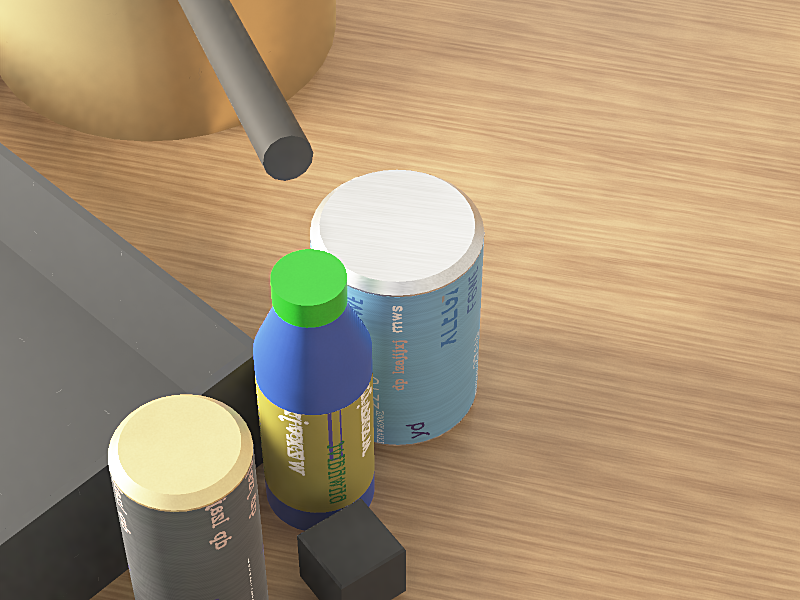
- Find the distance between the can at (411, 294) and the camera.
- Approximately 0.753 metres.
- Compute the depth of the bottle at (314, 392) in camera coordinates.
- 0.729 metres or so.
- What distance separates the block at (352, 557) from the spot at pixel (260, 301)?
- Straight line: 0.180 metres.
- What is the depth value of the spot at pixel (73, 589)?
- Estimated at 0.765 metres.
